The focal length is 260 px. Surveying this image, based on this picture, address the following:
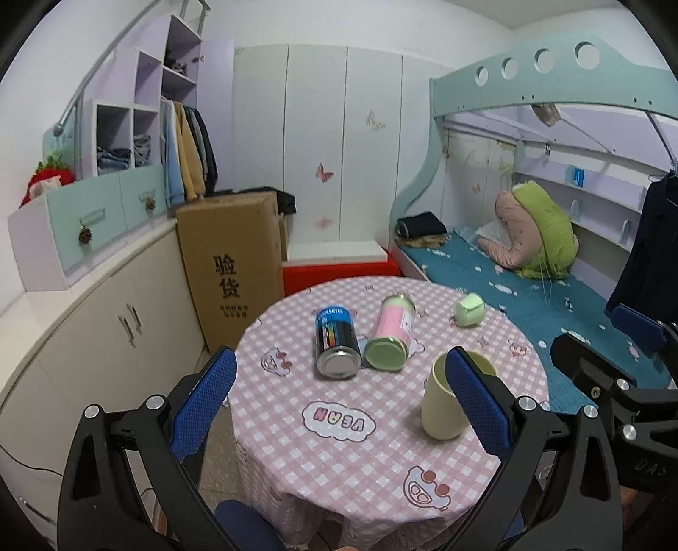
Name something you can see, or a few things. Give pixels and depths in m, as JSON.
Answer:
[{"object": "bunk bed", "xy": [550, 305], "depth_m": 1.030}, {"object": "small green mug", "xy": [470, 312], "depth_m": 0.466}, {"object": "cardboard box", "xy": [231, 263], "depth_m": 1.135}, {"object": "table", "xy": [339, 466], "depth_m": 0.248}]

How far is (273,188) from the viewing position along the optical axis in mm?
1659

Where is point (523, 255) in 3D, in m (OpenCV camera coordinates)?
(1.123, -0.125, 1.306)

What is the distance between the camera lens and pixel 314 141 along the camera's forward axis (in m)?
1.603

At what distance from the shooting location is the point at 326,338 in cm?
37.9

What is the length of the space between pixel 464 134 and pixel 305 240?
150.2 cm

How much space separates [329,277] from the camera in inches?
63.07

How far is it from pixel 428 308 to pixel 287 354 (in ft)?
1.058

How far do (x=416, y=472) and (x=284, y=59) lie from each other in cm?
206.0

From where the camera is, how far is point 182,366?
1026 mm

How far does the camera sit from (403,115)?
62.06 inches

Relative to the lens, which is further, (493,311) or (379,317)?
(493,311)

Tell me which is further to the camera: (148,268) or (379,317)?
(148,268)

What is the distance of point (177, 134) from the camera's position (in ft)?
3.251

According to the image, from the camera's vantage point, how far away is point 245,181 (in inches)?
64.98

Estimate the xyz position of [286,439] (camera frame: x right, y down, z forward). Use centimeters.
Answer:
(-6.7, 20.7, 28.1)

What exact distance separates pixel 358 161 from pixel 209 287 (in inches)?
49.86

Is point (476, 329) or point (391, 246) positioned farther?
point (391, 246)
